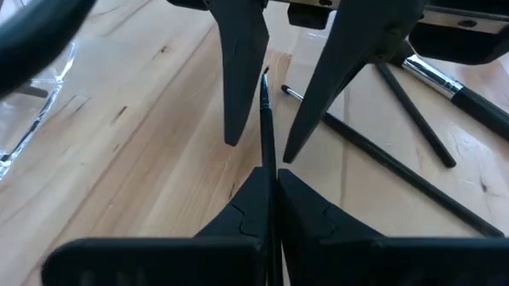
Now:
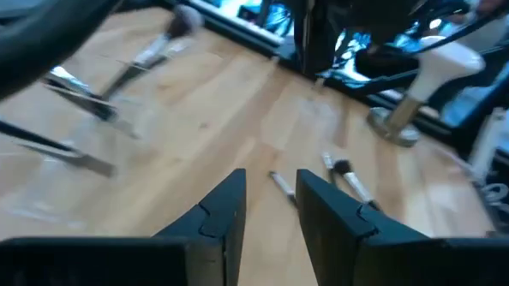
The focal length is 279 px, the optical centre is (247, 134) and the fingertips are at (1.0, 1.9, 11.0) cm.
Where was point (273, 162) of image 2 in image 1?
[286, 68]
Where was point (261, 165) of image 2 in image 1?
[273, 75]
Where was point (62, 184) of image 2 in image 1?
out of view
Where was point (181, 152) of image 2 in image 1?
[127, 98]
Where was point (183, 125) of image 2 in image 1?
[132, 53]
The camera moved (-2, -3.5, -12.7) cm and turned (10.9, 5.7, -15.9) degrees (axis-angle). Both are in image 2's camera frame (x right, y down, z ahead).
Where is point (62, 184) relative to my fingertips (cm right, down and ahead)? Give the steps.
Same point in image 1: out of view, so can't triangulate
Estimated depth ~ 23.7 cm
Right of the camera ~ -15.9 cm
Down from the camera ~ 4.3 cm
Offset = (right, down, depth) - fingertips = (-15.9, 4.3, 23.7) - (1.0, 1.9, 11.0) = (-16.9, 2.4, 12.7) cm
Is that point where the fingertips would close? no
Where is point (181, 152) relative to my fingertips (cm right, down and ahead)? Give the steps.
Same point in image 1: (127, 98)
Lens distortion: small
Without the rotation = (127, 98) rotated by (-10.9, -5.7, 15.9) degrees = (103, 114)
Disparity in x = 103 - 181 = -78 px
Pixels from centre = 103 - 247 = -144 px
Depth = (focal length * move right - pixels from centre * move ahead) / disparity = (279 * (-2) - (-144) * (-12.7)) / (-78) = (-558 - 1828.8) / (-78) = -2386.8 / (-78) = 30.6 cm
Right of the camera = (x - centre x) * depth / focal length = (181 - 247) * 30.6 / 279 = -7.2 cm
Down from the camera = (y - centre y) * depth / focal length = (152 - 134) * 30.6 / 279 = 2.0 cm
Offset = (right, down, depth) - fingertips = (-7.2, 2.0, 30.6) - (1.0, 1.9, 11.0) = (-8.2, 0.1, 19.6) cm
Is that point where the fingertips would close? no
